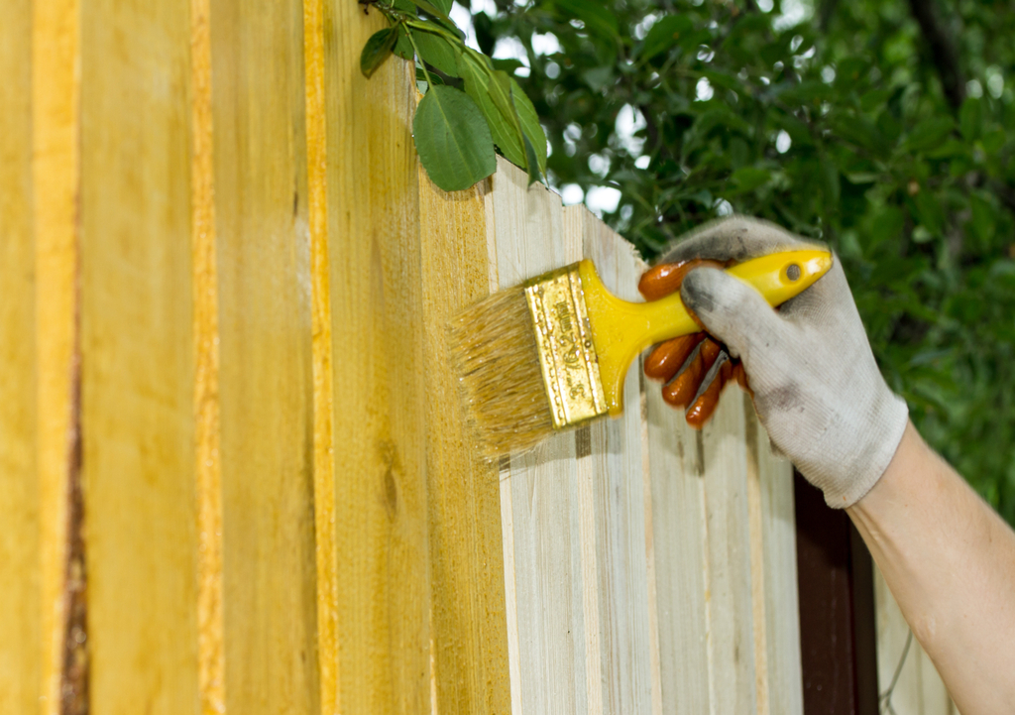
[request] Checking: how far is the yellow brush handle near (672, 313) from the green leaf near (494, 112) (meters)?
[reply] 0.142 m
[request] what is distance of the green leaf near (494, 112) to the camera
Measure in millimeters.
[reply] 601 mm
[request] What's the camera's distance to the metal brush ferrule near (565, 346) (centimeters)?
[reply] 63.2 cm
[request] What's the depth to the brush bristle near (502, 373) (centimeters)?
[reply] 62.2 cm
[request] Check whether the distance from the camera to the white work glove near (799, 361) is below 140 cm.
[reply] Yes
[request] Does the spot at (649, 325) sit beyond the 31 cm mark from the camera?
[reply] Yes
